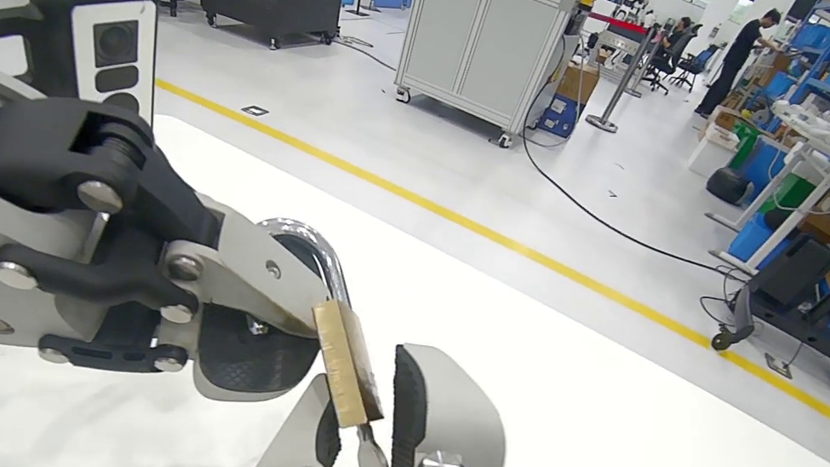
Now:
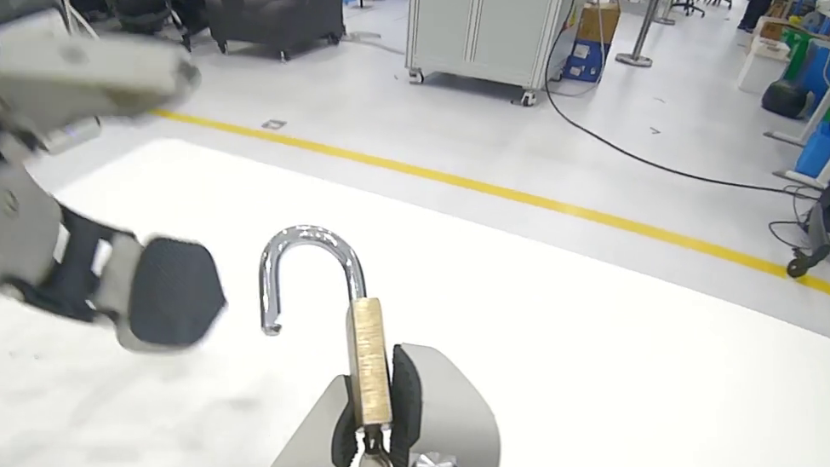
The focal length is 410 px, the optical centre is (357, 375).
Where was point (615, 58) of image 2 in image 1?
[586, 118]
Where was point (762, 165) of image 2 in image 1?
[700, 242]
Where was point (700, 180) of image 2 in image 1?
[645, 247]
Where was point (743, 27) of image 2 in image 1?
[700, 112]
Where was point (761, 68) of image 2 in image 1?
[711, 153]
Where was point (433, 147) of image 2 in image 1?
[412, 168]
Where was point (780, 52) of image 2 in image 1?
[730, 142]
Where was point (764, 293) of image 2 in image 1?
[689, 360]
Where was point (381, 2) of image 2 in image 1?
[377, 13]
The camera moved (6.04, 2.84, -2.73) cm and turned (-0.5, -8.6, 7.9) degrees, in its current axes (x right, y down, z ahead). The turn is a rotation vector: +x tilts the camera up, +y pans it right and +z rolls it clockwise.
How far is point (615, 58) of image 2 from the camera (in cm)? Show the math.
Same point in image 1: (586, 118)
Lens distortion: too large to triangulate
Depth by eye ≈ 325.3 cm
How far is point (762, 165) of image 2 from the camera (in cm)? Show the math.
Same point in image 1: (700, 242)
Lens distortion: too large to triangulate
Depth by eye ≈ 203.4 cm
